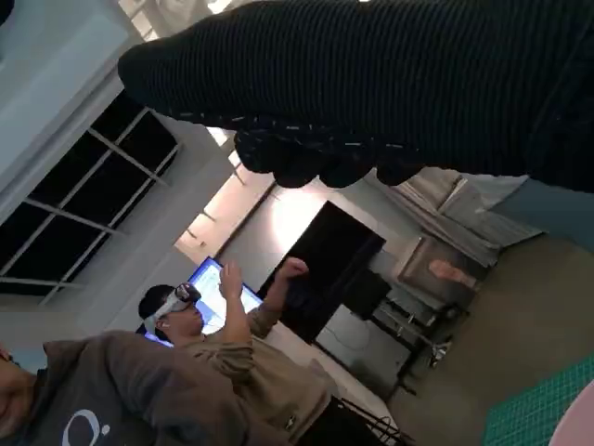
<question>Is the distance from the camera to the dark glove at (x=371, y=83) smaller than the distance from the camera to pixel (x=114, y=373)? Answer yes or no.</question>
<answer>Yes</answer>
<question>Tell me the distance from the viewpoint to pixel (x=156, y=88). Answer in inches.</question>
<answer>About 3 inches</answer>
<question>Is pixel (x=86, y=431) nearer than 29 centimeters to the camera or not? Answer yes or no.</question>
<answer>No</answer>
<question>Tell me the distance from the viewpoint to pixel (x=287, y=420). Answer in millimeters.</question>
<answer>About 957 millimeters</answer>
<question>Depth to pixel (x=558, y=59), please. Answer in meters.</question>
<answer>About 0.05 meters</answer>
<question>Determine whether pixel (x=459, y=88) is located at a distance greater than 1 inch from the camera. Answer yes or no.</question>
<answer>Yes</answer>
